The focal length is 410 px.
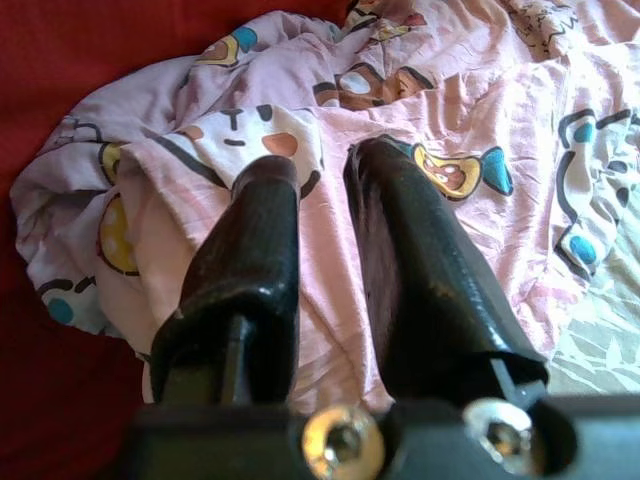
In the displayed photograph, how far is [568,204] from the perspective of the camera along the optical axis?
0.394m

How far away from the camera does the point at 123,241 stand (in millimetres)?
332

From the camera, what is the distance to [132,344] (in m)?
0.342

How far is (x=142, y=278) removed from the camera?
0.315 m

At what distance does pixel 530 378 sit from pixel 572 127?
1.467 ft

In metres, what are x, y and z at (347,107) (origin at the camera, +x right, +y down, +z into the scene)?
(0.038, -0.158, 0.485)

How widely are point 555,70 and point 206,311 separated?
1.738 feet

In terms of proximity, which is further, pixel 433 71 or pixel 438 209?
pixel 433 71

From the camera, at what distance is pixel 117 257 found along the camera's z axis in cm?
33.5

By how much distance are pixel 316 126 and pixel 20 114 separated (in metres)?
0.257

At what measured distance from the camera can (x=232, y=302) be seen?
7.5cm

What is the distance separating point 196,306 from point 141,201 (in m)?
0.271

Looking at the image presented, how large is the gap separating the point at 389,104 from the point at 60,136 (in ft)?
1.168

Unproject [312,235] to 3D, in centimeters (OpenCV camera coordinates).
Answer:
(-0.3, -0.1, 32.2)

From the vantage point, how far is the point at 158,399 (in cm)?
7.5

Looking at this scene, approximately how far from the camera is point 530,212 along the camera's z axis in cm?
38.3

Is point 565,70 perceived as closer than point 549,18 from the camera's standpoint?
Yes

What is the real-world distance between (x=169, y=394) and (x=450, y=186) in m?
0.352

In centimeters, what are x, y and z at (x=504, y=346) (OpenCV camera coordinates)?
(3.4, 2.0, 7.2)

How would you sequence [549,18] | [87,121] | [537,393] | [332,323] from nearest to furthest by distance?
[537,393] → [332,323] → [87,121] → [549,18]

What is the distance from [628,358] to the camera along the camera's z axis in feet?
1.106

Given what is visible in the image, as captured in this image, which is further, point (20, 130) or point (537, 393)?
point (20, 130)

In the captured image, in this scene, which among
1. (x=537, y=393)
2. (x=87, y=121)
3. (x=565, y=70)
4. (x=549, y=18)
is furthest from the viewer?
(x=549, y=18)
